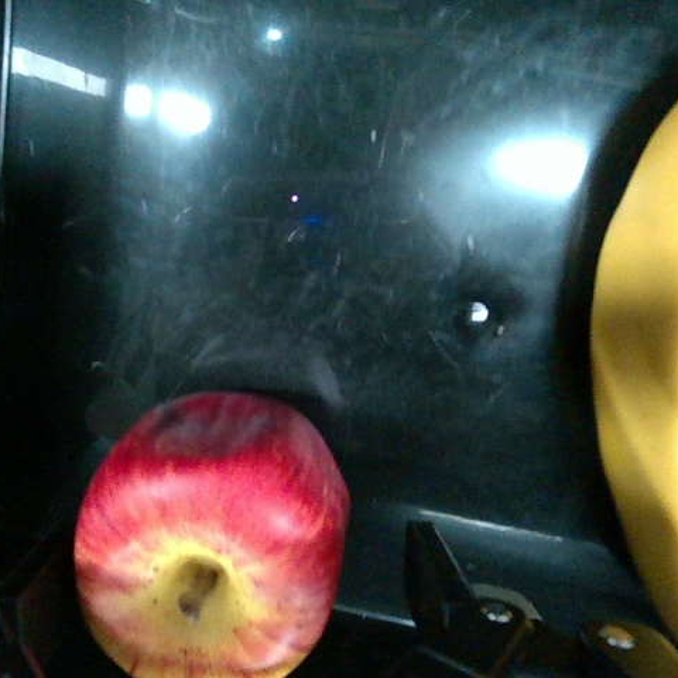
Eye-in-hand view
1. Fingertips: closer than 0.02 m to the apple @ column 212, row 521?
no
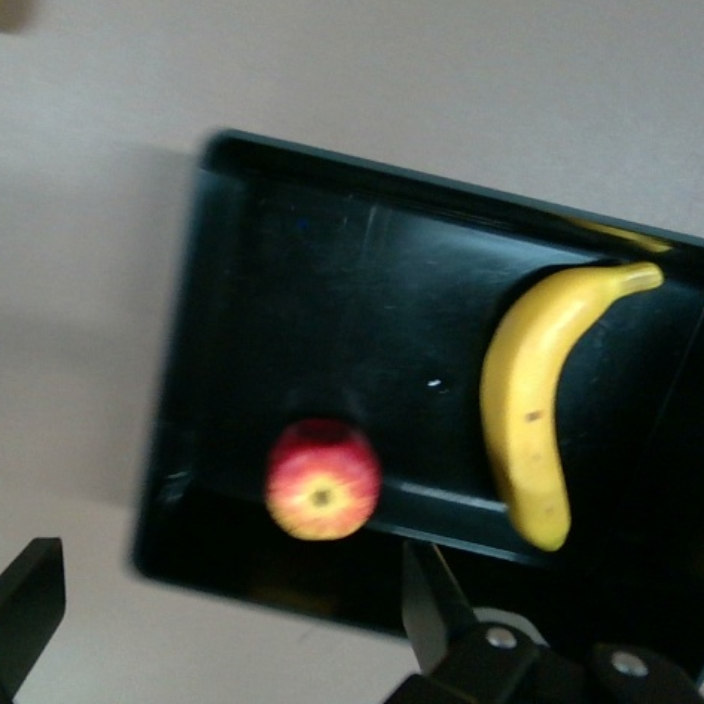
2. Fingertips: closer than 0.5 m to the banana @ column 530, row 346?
yes
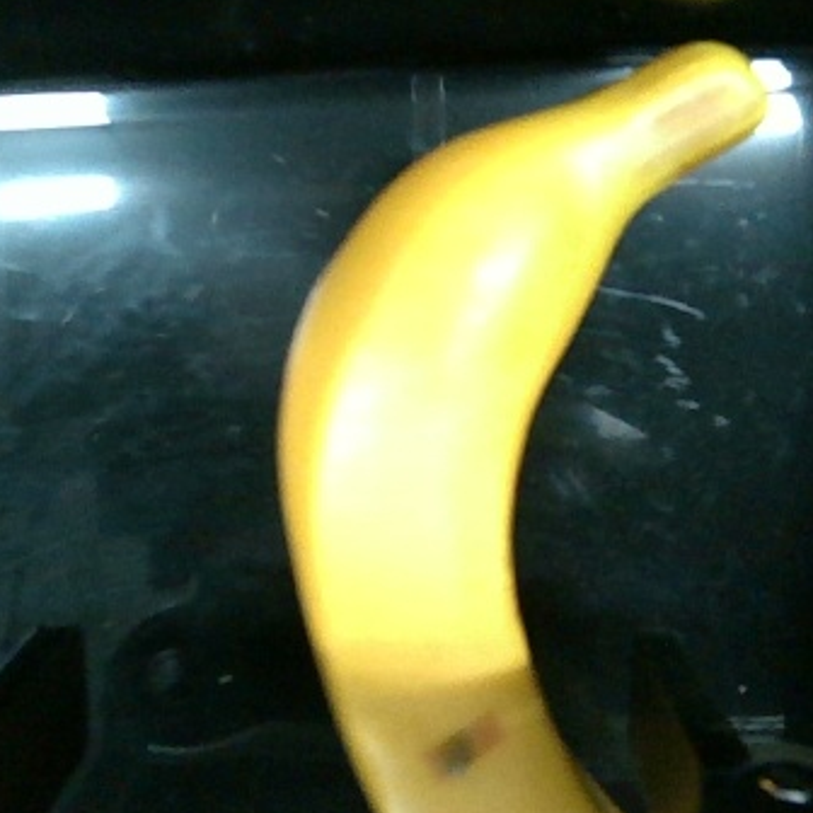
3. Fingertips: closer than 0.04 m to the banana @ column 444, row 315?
no
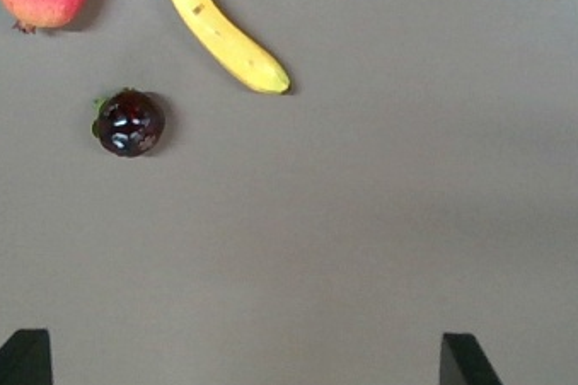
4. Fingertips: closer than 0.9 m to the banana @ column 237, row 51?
yes
